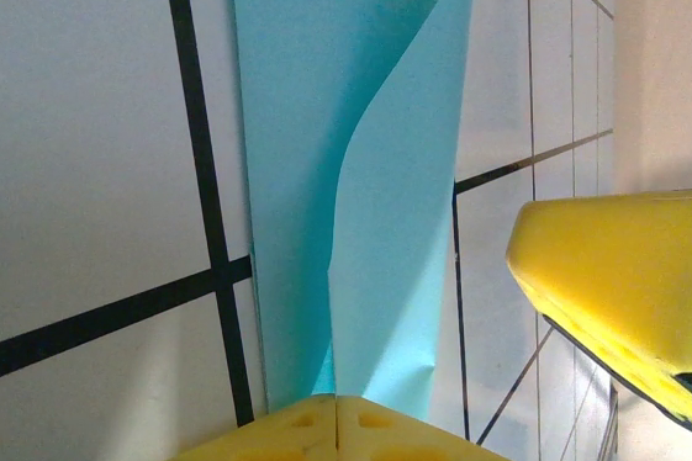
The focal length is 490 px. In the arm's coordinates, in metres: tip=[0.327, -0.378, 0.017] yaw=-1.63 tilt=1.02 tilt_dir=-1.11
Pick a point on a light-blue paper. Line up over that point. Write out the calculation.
Light-blue paper: pixel (352, 52)
Spot straight below the gripper: (294, 410)
Error right in the image: about 0.019 m
Error up in the image: about 0.076 m
Image right, in the arm's axes = (cos(yaw), sin(yaw)) = (cos(-1.63), sin(-1.63)) = (-0.059, -0.998)
Image up, in the arm's axes = (-sin(yaw), cos(yaw)) = (0.998, -0.059)
Move = error right * image right + error up * image up = 0.019 * (-0.059, -0.998) + 0.076 * (0.998, -0.059) = (0.075, -0.023) m
Goal = tip + move = (0.327, -0.378) + (0.075, -0.023) = (0.402, -0.401) m
Distance to move = sqrt(0.075^2 + (-0.023)^2) = 0.078 m
Already lined up (within 0.02 m)? 0.078 >= 0.02, so no
